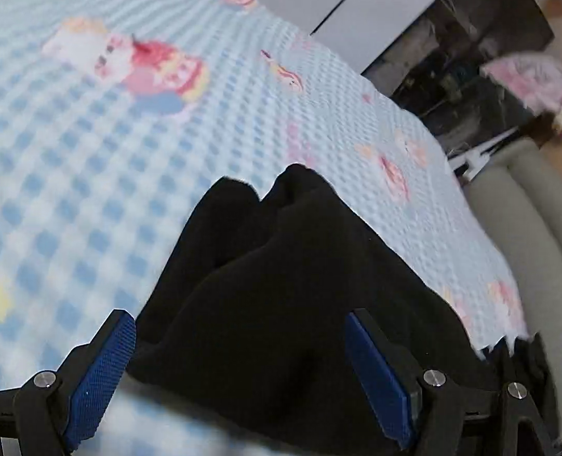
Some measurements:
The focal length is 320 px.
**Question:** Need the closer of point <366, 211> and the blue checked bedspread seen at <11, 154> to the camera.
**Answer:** The blue checked bedspread seen at <11, 154>.

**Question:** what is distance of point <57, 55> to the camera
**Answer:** 0.236 m.

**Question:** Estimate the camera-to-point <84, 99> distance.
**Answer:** 0.235 m.

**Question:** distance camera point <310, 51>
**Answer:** 0.767 m.

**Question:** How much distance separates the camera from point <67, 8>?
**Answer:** 0.280 m.

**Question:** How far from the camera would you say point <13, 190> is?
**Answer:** 0.156 m.

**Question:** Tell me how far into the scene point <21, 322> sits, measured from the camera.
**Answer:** 0.126 m.

